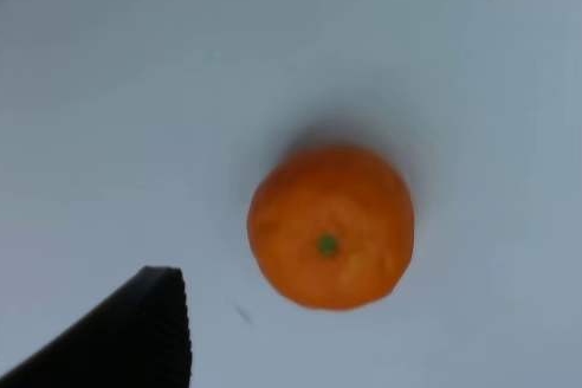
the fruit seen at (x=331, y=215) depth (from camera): 11.1 in
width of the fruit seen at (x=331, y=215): 2.7 in
